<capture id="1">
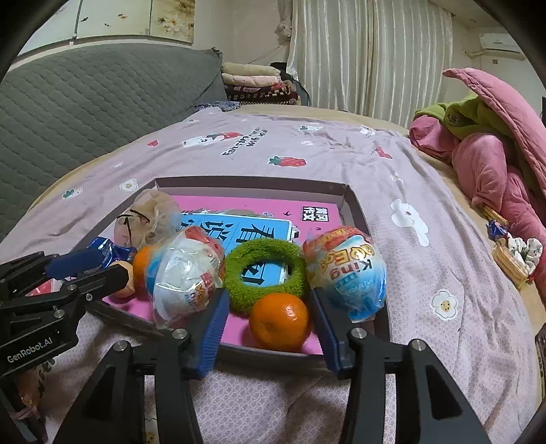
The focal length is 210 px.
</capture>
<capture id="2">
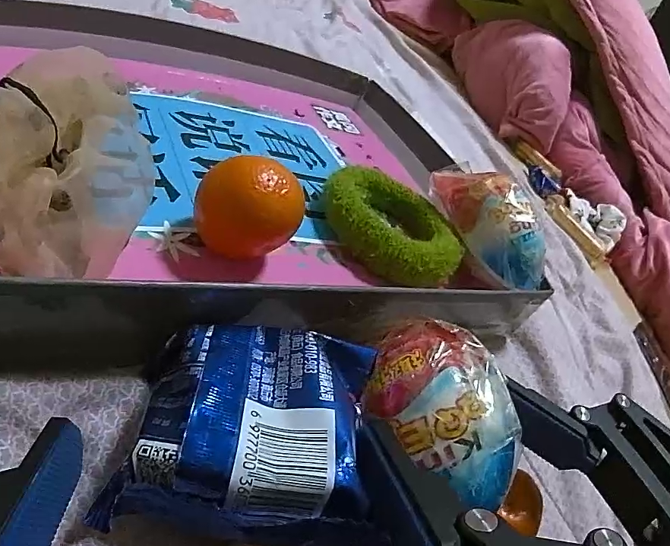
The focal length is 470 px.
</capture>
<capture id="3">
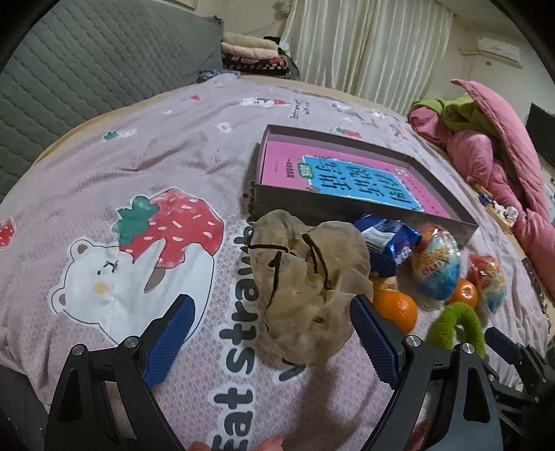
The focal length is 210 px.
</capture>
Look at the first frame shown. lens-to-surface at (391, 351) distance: 6.5 cm
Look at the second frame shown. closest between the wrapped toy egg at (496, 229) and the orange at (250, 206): the orange
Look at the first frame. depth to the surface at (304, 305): 11.4 cm
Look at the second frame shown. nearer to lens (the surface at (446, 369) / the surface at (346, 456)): the surface at (346, 456)
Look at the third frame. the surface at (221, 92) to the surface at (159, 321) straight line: 73.7 cm
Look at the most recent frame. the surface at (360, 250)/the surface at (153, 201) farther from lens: the surface at (153, 201)
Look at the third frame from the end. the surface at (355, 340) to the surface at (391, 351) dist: 1.8 cm
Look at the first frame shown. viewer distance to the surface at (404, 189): 32.4 cm
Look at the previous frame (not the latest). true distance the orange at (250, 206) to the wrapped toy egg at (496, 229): 13.5 cm
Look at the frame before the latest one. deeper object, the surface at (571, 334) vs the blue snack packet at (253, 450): the surface at (571, 334)
